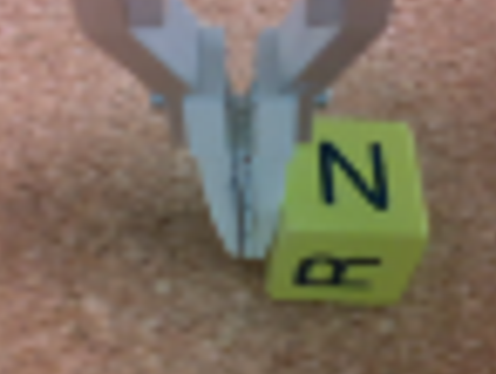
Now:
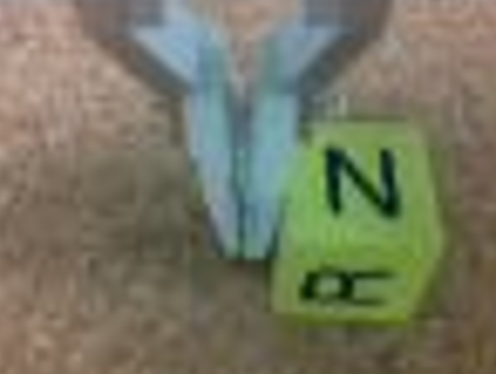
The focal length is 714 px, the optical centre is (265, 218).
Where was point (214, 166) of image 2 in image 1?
moved
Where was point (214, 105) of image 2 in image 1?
moved
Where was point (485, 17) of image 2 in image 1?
out of view
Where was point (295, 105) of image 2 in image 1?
moved
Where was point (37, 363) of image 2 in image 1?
[476, 325]
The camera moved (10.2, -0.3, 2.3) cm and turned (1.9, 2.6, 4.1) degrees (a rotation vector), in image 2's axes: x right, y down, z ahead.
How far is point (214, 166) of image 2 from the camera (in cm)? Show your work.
In image 1: it moved, so can't triangulate
Depth by eye ≈ 16.4 cm
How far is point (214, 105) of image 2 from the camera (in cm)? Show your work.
In image 1: it moved, so can't triangulate
Depth by eye ≈ 14.9 cm
